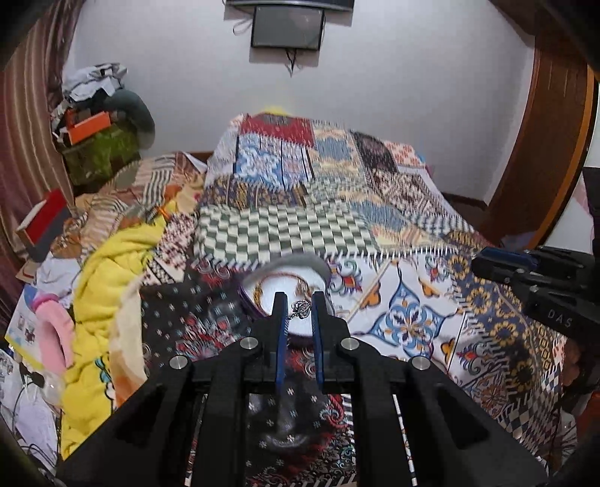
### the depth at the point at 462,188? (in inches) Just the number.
69.0

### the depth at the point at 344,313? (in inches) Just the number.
10.0

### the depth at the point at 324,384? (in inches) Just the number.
2.6

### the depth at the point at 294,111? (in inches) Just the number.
51.5

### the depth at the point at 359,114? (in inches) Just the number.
52.7

